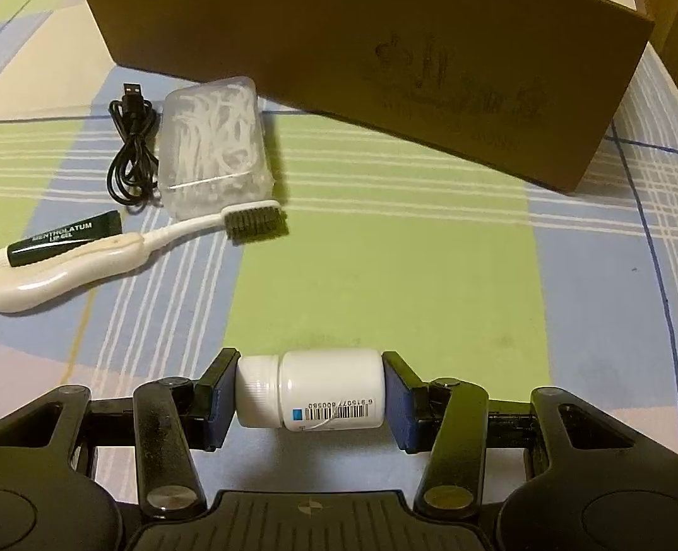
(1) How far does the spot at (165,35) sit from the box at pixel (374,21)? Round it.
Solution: ~15 centimetres
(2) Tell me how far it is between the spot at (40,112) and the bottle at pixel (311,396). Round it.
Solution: ~32 centimetres
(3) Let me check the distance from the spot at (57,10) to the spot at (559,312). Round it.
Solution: ~52 centimetres
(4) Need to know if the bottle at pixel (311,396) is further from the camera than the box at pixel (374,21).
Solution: nope
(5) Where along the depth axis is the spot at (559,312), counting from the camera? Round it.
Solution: ~21 centimetres
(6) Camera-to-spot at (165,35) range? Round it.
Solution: ~26 centimetres
